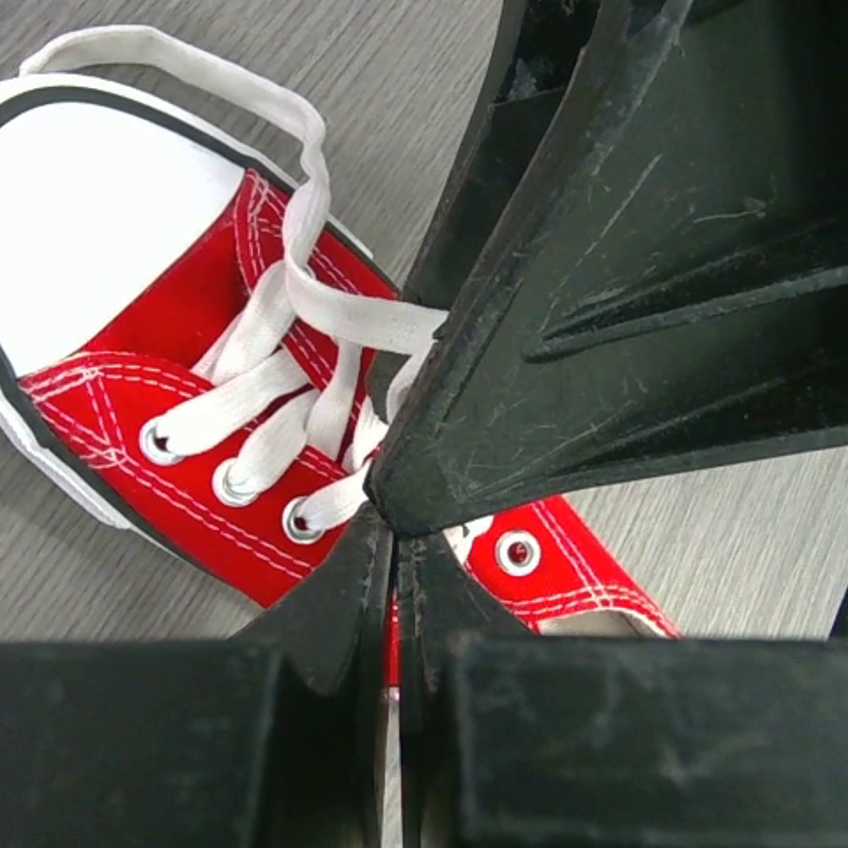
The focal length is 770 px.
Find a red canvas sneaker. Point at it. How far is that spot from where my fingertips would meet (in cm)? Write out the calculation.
Where the fingertips would meet: pixel (387, 520), depth ≈ 14.9 cm
Red canvas sneaker: pixel (163, 317), depth ≈ 15.5 cm
Forward = object depth − fingertip depth = 15.5 − 14.9 = 0.6 cm
Right of the fingertips ≈ -4.6 cm
Down from the fingertips ≈ -4.0 cm
Straight-line distance = √(forward² + right² + down²) = √(0.6² + (-4.6)² + (-4.0)²) = 6.1 cm
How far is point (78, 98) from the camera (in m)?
0.149
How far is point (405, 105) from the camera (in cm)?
23.4
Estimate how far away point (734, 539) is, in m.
0.280
